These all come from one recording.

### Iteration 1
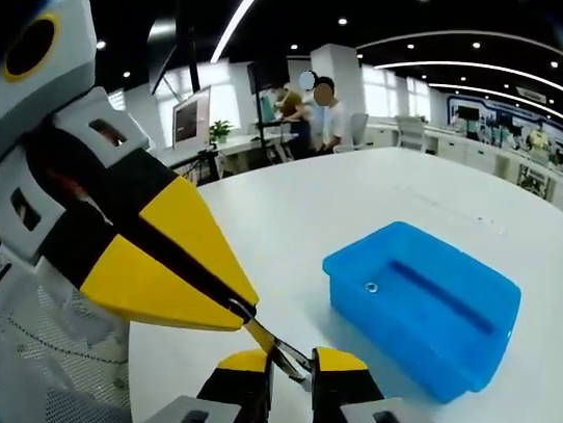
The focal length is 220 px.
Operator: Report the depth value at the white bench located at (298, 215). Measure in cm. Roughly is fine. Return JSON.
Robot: {"result_cm": 41}
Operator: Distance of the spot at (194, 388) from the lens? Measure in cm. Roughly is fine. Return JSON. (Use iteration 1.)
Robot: {"result_cm": 13}

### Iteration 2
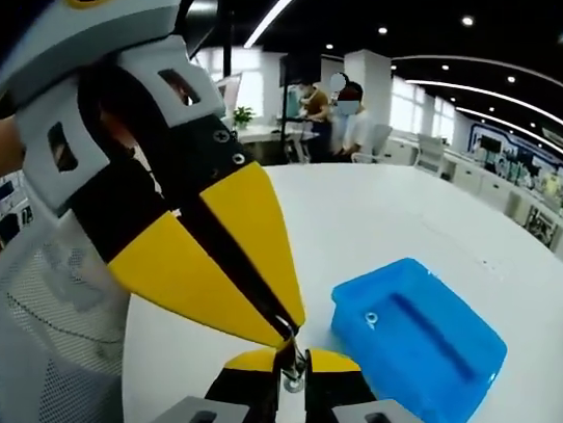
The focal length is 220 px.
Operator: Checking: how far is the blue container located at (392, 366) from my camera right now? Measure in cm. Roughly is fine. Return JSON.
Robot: {"result_cm": 12}
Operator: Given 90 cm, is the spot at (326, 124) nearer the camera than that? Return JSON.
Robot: {"result": false}
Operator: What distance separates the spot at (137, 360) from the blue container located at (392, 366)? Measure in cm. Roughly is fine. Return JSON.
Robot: {"result_cm": 24}
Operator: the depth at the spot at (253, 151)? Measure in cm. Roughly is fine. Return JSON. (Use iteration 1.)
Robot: {"result_cm": 232}
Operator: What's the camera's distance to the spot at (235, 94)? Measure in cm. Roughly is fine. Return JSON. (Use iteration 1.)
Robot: {"result_cm": 368}
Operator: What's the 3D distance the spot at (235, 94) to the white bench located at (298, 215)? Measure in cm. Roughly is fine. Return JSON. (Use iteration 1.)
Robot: {"result_cm": 408}
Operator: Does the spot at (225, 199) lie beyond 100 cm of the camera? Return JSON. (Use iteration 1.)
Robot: {"result": false}
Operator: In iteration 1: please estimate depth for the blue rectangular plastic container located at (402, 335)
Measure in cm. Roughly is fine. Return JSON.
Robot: {"result_cm": 12}
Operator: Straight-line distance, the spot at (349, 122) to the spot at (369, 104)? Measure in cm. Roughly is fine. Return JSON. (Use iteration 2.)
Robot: {"result_cm": 198}
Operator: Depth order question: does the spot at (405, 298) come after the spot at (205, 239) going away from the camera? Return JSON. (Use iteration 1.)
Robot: {"result": true}
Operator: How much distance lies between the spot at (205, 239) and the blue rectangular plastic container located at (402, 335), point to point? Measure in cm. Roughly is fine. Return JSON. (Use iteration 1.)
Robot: {"result_cm": 14}
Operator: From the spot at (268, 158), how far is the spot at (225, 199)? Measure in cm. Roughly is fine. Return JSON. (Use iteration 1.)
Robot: {"result_cm": 187}
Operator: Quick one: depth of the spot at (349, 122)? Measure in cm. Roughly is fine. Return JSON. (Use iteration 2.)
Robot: {"result_cm": 192}
